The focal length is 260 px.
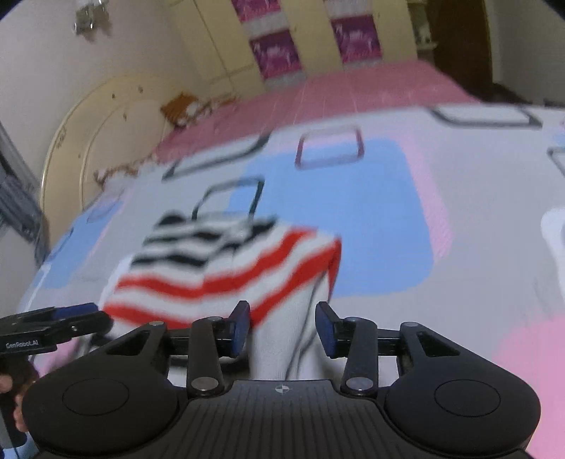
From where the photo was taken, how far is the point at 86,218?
1.857ft

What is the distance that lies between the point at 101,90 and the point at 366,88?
1.505 m

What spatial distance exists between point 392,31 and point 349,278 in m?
2.531

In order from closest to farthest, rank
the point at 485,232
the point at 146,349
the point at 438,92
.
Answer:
the point at 146,349, the point at 485,232, the point at 438,92

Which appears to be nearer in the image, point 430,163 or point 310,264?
point 310,264

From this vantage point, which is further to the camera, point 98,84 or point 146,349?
point 98,84

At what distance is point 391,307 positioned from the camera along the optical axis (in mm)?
193

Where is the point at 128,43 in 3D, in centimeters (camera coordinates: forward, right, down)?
(122.6, -111.6, -143.9)

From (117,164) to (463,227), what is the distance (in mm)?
1553

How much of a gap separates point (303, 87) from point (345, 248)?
1.648 metres

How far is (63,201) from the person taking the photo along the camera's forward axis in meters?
0.890

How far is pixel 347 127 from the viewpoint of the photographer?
417 millimetres

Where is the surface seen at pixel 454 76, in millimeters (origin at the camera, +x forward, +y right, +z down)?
(2080, 1961, -1917)

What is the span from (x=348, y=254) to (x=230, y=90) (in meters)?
2.560

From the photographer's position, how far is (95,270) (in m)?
0.369

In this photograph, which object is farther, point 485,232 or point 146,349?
point 485,232

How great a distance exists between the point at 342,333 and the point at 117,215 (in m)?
0.554

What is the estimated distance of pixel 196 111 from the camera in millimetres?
1691

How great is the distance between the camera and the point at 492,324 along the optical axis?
5.74 inches

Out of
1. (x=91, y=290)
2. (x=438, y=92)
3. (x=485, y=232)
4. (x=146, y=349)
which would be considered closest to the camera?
(x=146, y=349)

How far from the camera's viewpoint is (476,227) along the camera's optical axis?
0.683 ft

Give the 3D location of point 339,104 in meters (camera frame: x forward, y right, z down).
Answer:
(1.109, 0.270, -0.664)

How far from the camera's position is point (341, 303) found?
0.210 m
